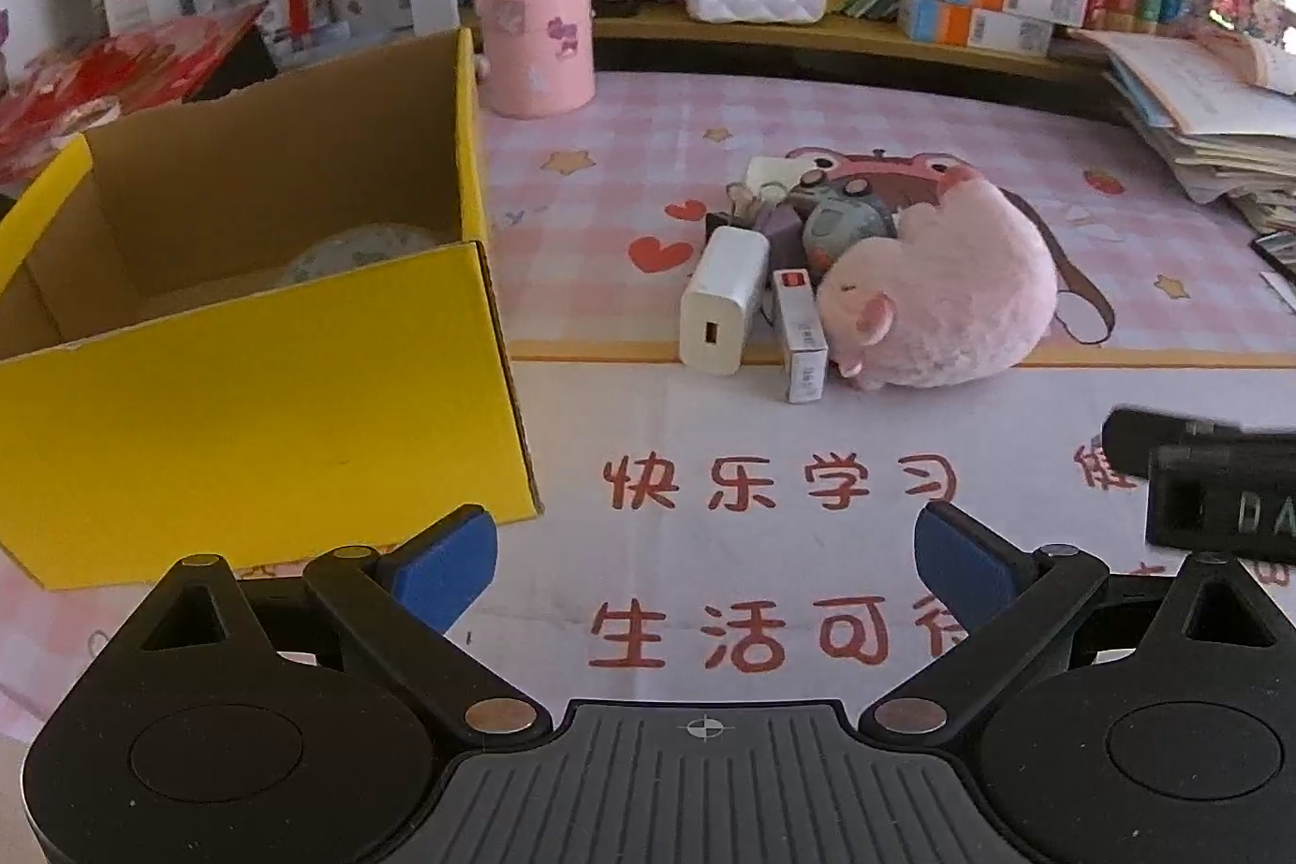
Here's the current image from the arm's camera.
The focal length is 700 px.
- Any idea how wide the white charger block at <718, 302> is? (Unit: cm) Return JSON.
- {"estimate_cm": 3.0}
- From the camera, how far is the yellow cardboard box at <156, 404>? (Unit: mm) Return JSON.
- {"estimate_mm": 154}
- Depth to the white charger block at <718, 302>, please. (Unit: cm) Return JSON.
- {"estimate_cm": 27.9}
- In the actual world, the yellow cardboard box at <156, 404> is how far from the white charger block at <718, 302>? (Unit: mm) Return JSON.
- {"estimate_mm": 207}
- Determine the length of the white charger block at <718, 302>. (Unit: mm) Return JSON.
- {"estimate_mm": 65}
